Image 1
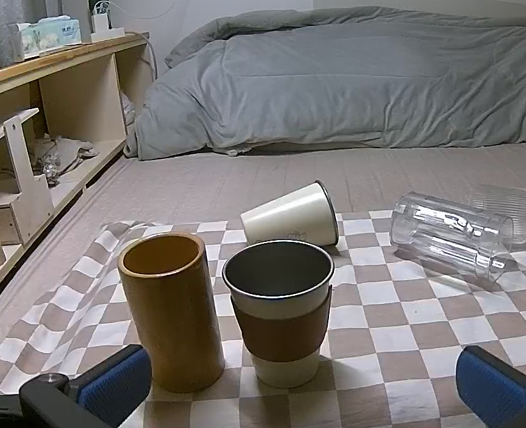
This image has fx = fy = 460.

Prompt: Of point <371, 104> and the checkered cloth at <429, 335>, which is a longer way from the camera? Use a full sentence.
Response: In terms of distance to the camera, between point <371, 104> and the checkered cloth at <429, 335> the larger belongs to point <371, 104>.

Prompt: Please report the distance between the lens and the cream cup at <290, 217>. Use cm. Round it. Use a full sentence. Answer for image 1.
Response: The distance between the lens and the cream cup at <290, 217> is 55 cm.

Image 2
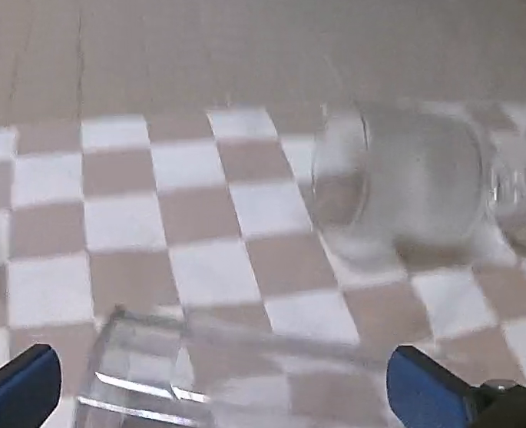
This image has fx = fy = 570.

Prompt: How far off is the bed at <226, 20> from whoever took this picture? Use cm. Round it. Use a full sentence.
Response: The distance from the camera to the bed at <226, 20> is 64 cm.

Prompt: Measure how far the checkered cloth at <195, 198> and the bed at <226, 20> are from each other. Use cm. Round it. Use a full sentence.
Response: The direct distance between the checkered cloth at <195, 198> and the bed at <226, 20> works out to 39 cm.

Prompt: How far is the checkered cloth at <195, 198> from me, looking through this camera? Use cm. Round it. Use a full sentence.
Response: The checkered cloth at <195, 198> appears at a camera distance of 32 cm.

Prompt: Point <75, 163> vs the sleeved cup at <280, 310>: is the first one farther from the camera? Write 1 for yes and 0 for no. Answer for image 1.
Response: 1

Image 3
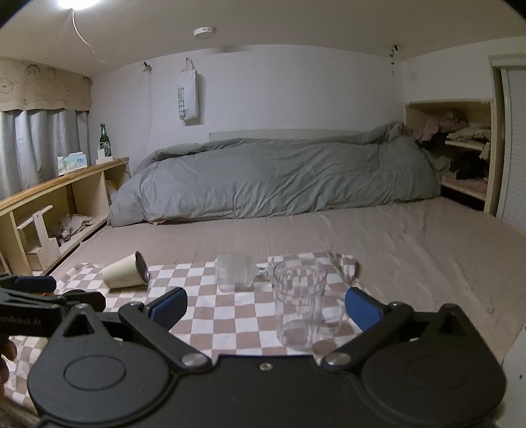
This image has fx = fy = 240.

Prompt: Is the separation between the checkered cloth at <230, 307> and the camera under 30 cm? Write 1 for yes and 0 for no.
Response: 0

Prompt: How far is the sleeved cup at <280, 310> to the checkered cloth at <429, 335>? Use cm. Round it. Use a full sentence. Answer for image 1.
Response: The segment joining the sleeved cup at <280, 310> and the checkered cloth at <429, 335> has a length of 17 cm.

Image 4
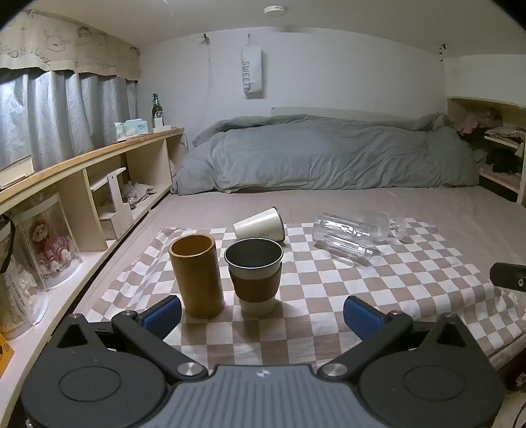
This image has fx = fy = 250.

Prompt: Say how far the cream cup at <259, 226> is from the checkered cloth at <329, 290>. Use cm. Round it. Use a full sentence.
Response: The straight-line distance between the cream cup at <259, 226> and the checkered cloth at <329, 290> is 21 cm.

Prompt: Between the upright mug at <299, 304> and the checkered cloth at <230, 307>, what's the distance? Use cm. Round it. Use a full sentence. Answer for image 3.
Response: In the real scene, the upright mug at <299, 304> and the checkered cloth at <230, 307> are separated by 19 cm, point to point.

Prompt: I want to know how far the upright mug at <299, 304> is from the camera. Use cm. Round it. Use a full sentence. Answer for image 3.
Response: The camera is separated from the upright mug at <299, 304> by 33 cm.

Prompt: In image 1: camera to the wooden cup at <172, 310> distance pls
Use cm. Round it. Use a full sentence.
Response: The wooden cup at <172, 310> appears at a camera distance of 35 cm.

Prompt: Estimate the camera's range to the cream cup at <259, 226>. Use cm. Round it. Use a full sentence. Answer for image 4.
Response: The camera sees the cream cup at <259, 226> at a depth of 55 cm.

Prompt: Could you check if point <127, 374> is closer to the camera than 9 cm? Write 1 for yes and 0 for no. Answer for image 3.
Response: 1

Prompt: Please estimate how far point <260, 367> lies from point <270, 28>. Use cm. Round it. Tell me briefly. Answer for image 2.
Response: From point <260, 367> to point <270, 28> it is 49 cm.

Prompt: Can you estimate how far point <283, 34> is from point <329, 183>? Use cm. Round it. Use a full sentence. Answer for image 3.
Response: The actual distance between point <329, 183> and point <283, 34> is close to 94 cm.

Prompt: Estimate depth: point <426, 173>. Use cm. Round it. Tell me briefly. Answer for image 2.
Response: The depth of point <426, 173> is 28 cm.

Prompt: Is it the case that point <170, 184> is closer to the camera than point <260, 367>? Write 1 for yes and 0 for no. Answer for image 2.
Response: 0

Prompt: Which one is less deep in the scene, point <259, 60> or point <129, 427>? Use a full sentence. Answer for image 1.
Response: Comparing point <259, 60> with point <129, 427>, the nearer to the camera is point <129, 427>.

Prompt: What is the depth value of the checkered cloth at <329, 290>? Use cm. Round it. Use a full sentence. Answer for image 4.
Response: The image puts the checkered cloth at <329, 290> at a depth of 43 cm.

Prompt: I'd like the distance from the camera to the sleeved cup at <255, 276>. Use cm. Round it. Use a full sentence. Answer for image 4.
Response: The distance between the lens and the sleeved cup at <255, 276> is 34 cm.

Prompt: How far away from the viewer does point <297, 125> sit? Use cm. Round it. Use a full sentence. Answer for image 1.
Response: Seen from the camera, point <297, 125> lies at a depth of 117 cm.

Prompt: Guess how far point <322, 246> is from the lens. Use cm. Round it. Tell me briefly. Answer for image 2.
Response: Point <322, 246> has a depth from the camera of 31 cm.

